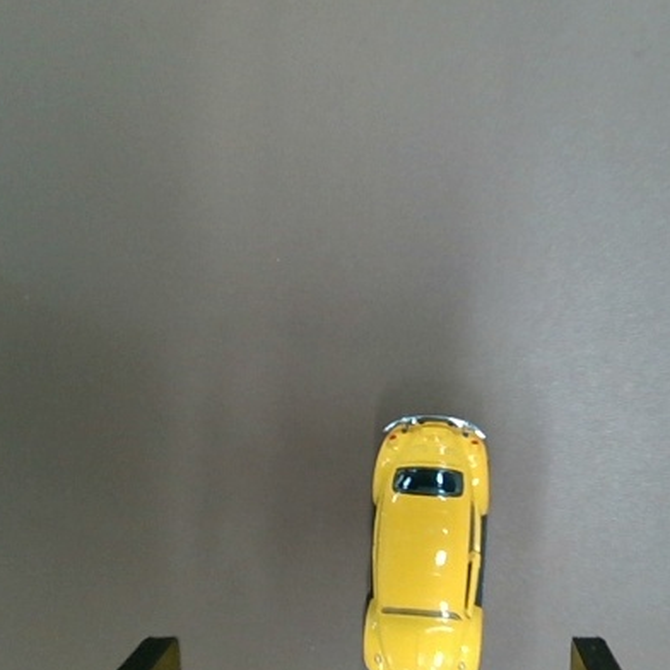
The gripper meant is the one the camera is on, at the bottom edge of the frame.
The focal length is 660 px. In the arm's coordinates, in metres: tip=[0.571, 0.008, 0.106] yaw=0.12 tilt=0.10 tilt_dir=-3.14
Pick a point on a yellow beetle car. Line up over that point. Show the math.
Yellow beetle car: pixel (431, 482)
Going straight down, the gripper lands at: (412, 550)
Gap right in the picture: about 0.007 m
Gap up in the picture: about 0.024 m
Picture right, in the arm's axes = (cos(yaw), sin(yaw)) = (cos(0.12), sin(0.12)) = (0.993, 0.120)
Picture up, in the arm's axes = (-sin(yaw), cos(yaw)) = (-0.120, 0.993)
Move = gap right * picture right + gap up * picture up = 0.007 * (0.993, 0.120) + 0.024 * (-0.120, 0.993) = (0.004, 0.025) m
Target = tip + move = (0.571, 0.008) + (0.004, 0.025) = (0.575, 0.033) m
Distance to move = sqrt(0.004^2 + 0.025^2) = 0.025 m
Already lined up (within 0.02 m)? 0.025 >= 0.02, so no
